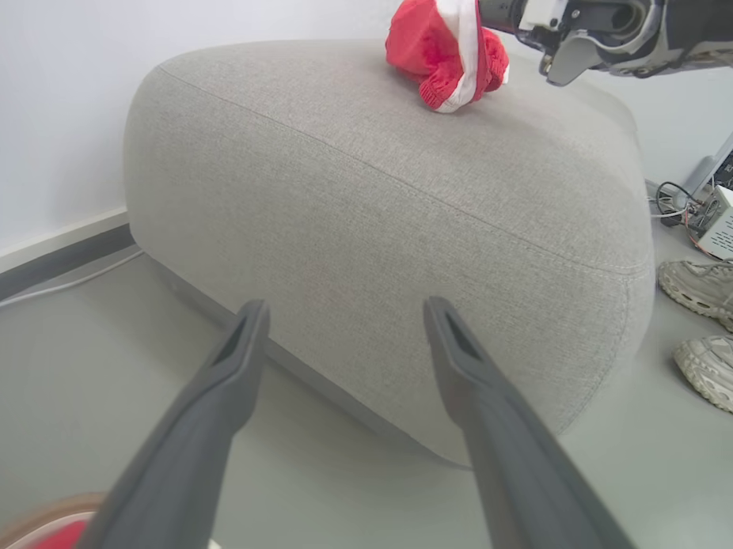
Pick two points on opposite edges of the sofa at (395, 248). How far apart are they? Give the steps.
True size ≈ 53.2 cm
Endpoints: (127, 212), (655, 284)
Size in pixels = √((655 − 127)² + (284 − 212)²) = 533 px
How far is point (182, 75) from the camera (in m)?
0.391
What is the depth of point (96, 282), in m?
0.559
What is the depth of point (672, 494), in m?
0.491
